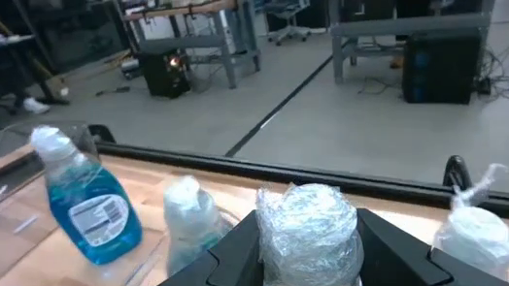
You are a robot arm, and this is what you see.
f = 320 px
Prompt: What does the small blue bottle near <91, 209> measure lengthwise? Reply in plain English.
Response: I make the small blue bottle near <91, 209> about 6.6 inches.

